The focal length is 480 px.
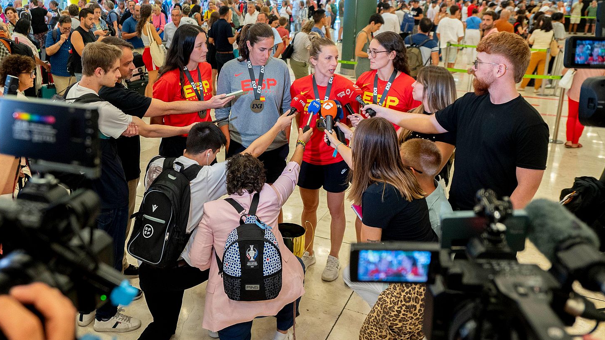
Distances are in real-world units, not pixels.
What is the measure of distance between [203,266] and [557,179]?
4668 mm

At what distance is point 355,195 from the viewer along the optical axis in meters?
2.54

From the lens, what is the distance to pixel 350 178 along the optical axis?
3.18m

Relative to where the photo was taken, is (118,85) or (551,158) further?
(551,158)

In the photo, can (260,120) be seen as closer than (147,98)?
No

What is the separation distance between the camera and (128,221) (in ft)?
11.7

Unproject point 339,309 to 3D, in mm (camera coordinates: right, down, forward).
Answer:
(252, 964, 3350)

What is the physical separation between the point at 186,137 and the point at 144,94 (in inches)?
83.7

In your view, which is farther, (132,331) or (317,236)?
(317,236)

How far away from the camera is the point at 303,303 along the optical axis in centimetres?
341

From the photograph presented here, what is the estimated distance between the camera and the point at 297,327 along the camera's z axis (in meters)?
3.15

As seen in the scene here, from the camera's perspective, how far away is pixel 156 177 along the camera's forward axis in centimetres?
270

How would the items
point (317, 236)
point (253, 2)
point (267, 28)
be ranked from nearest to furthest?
point (267, 28) < point (317, 236) < point (253, 2)

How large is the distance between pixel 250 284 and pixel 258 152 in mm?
1143

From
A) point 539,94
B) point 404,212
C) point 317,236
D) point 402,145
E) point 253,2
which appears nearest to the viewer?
point 404,212

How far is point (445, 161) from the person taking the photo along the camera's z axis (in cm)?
336

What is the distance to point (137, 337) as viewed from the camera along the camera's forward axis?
3.03 meters

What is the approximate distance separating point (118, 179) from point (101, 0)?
15.5 meters

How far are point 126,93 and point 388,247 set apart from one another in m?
2.41

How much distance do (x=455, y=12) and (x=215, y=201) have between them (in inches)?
411

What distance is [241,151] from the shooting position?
150 inches

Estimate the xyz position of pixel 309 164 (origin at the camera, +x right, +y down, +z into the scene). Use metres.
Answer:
(0.05, -0.04, 3.65)

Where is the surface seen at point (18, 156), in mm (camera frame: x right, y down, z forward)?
(-680, -33, 1150)
